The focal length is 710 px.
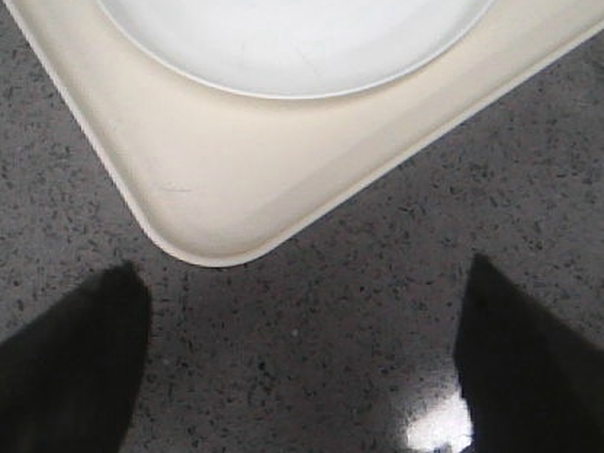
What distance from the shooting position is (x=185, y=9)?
29.3 centimetres

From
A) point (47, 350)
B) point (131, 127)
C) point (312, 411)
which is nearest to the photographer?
point (47, 350)

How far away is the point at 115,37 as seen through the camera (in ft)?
0.959

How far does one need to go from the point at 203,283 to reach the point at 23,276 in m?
0.068

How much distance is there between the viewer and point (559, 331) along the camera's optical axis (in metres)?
0.094

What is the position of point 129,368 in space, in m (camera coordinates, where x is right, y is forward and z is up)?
(-0.026, 0.112, -0.022)

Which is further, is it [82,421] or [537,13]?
[537,13]

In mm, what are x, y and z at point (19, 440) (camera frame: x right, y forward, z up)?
(-31, 81, -23)

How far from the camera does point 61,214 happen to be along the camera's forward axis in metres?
0.276

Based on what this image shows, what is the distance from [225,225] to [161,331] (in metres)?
0.045

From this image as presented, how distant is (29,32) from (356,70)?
0.131m

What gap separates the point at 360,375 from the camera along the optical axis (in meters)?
0.258

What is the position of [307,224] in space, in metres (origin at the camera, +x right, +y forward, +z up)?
(0.002, 0.263, 0.001)

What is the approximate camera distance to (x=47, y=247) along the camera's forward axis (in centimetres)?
27.3

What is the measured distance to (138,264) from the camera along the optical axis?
0.887 feet

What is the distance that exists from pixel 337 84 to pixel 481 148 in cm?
6.2

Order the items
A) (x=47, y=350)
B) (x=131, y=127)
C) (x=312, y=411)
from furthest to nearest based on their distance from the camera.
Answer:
(x=131, y=127), (x=312, y=411), (x=47, y=350)

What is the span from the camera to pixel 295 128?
0.280m

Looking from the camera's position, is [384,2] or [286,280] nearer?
[286,280]

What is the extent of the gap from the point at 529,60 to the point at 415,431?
150 mm

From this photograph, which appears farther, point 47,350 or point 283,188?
point 283,188

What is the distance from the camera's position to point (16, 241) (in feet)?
0.900

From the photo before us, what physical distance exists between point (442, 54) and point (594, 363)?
217 mm
